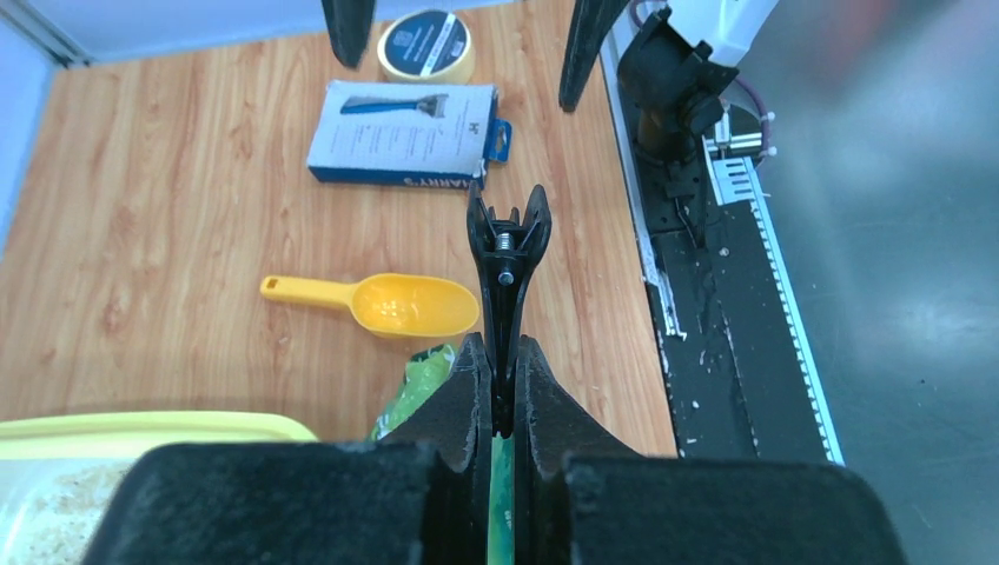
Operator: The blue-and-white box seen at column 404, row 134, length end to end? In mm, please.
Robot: 210 mm
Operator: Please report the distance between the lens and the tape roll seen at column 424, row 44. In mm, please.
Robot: 572 mm
